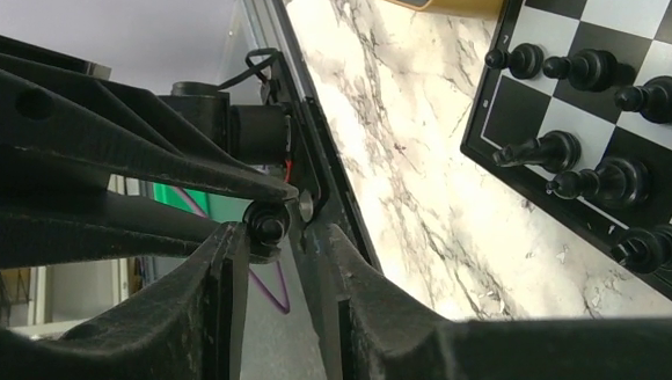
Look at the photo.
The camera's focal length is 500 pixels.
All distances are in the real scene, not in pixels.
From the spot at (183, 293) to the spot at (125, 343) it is 0.03 m.
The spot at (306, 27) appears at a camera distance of 0.49 m.
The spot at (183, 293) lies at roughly 0.09 m from the camera.
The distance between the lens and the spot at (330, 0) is 0.44 m.
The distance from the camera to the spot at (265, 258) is 0.16 m.
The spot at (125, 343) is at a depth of 0.06 m.
